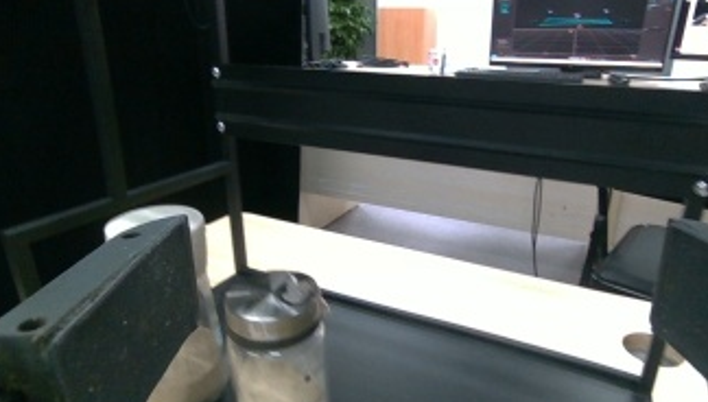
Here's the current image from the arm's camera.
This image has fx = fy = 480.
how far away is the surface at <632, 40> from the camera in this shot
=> 1.74 metres or so.
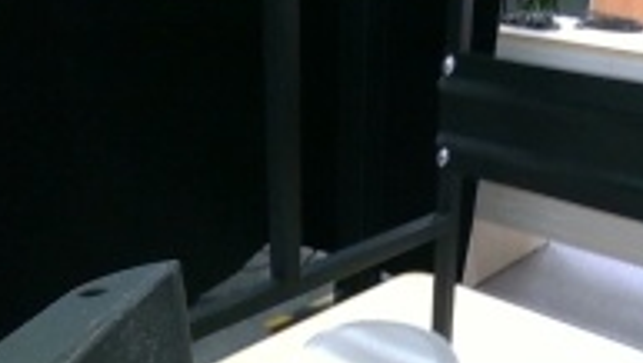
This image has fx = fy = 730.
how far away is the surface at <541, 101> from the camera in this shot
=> 0.35 metres or so.
